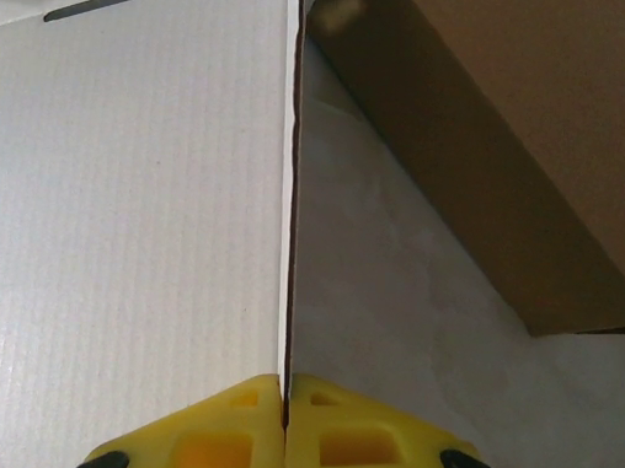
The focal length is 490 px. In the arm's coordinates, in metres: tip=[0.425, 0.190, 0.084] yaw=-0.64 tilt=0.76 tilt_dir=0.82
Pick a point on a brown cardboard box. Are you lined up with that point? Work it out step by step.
Brown cardboard box: at (502, 50)
Where the gripper would land if lowered vertically: (254, 389)
Offset right in the picture ~ 0.068 m
Offset up in the picture ~ 0.096 m
Picture right, in the arm's axes = (cos(yaw), sin(yaw)) = (cos(-0.64), sin(-0.64)) = (0.802, -0.597)
Picture up, in the arm's axes = (-sin(yaw), cos(yaw)) = (0.597, 0.802)
Move = offset right * picture right + offset up * picture up = 0.068 * (0.802, -0.597) + 0.096 * (0.597, 0.802) = (0.112, 0.036) m
Goal = tip + move = (0.425, 0.190) + (0.112, 0.036) = (0.537, 0.226) m
Distance to move = sqrt(0.112**2 + 0.036**2) = 0.118 m
Lined up (within 0.02 m)? 0.118 >= 0.02, so no
